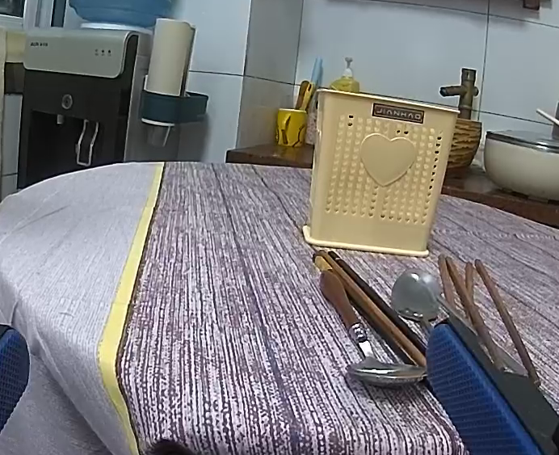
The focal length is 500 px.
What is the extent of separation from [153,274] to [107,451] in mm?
147

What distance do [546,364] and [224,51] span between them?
107.5cm

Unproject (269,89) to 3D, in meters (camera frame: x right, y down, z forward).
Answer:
(-0.025, -0.384, 1.346)

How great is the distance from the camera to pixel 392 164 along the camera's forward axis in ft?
1.561

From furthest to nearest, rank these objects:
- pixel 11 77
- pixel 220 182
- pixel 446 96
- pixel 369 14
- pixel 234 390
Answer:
pixel 369 14 > pixel 446 96 > pixel 11 77 > pixel 220 182 > pixel 234 390

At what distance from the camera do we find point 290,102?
1.522 meters

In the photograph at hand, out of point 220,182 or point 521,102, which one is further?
point 521,102

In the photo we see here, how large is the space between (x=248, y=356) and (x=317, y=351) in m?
0.042

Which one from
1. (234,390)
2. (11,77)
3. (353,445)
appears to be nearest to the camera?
(353,445)

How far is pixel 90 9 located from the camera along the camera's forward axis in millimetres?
1016

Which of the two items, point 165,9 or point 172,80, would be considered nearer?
point 172,80

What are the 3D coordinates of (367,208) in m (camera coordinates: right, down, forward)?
(0.088, -0.018, 0.490)

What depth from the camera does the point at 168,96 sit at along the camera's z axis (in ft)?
3.334

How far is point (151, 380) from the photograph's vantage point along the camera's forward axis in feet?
0.769

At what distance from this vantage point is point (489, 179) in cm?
115.5

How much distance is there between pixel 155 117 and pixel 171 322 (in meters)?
0.811

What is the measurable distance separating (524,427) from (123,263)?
1.120ft

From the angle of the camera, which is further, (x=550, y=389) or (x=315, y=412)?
(x=550, y=389)

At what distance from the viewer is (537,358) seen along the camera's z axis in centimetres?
30.2

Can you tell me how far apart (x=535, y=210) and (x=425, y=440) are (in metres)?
0.891

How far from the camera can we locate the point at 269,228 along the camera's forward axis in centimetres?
53.6

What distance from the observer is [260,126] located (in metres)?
1.328

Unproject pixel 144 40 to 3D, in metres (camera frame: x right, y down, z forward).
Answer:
(-0.288, -0.402, 0.985)
